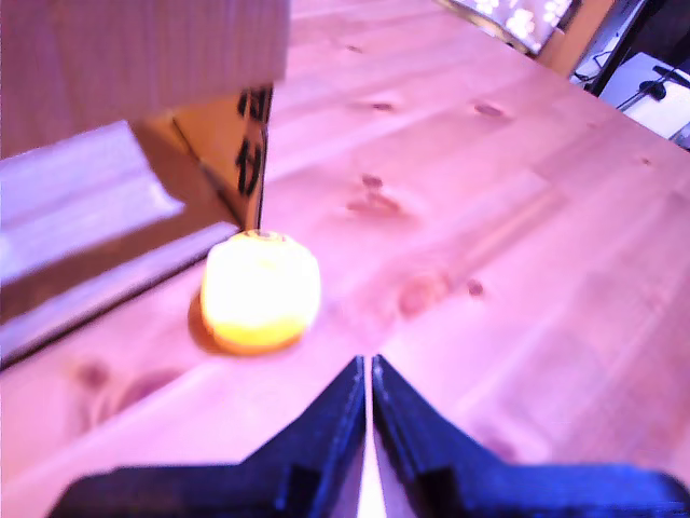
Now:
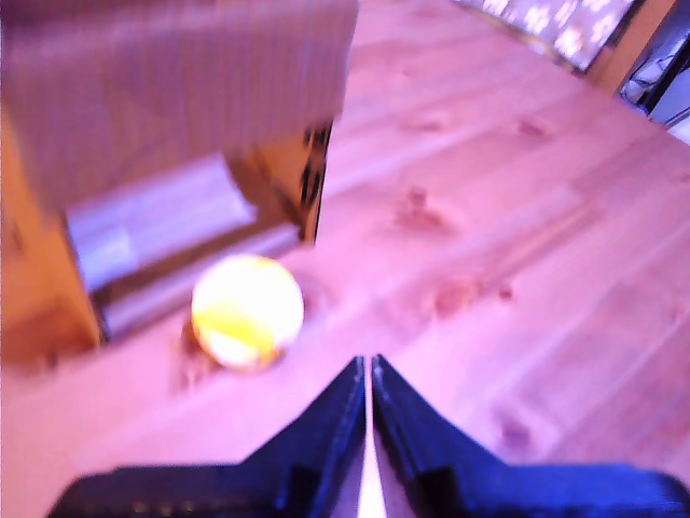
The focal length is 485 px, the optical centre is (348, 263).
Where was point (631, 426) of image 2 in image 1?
[622, 433]
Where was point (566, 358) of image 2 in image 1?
[547, 359]
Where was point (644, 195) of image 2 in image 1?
[607, 179]
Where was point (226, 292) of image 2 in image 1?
moved
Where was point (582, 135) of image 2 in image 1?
[541, 117]
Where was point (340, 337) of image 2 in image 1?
[288, 349]
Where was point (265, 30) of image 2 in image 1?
out of view
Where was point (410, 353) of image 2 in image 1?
hidden
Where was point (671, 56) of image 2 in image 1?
[610, 47]
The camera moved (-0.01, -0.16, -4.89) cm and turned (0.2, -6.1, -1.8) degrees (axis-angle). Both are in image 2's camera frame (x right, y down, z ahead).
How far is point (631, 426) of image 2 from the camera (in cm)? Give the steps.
Match in image 1: (622, 433)
Lens distortion: small
Without the rotation = (622, 433) rotated by (-0.2, 6.1, 1.8) degrees = (689, 457)
Parallax in x = 689 - 631 = 58 px
Pixels from centre = 689 - 348 = 341 px
Depth = (focal length * move right - pixels from centre * move ahead) / parallax = (485 * (-0.01) - 341 * (-4.89)) / 58 = (-4.85 - (-1667.49)) / 58 = 1662.64 / 58 = 28.7 cm
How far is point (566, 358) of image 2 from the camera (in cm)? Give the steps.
Match in image 1: (547, 359)
Lens distortion: small
Without the rotation = (547, 359) rotated by (-0.2, 6.1, 1.8) degrees = (607, 373)
Parallax in x = 607 - 566 = 41 px
Pixels from centre = 607 - 348 = 259 px
Depth = (focal length * move right - pixels from centre * move ahead) / parallax = (485 * (-0.01) - 259 * (-4.89)) / 41 = (-4.85 - (-1266.51)) / 41 = 1261.66 / 41 = 30.8 cm
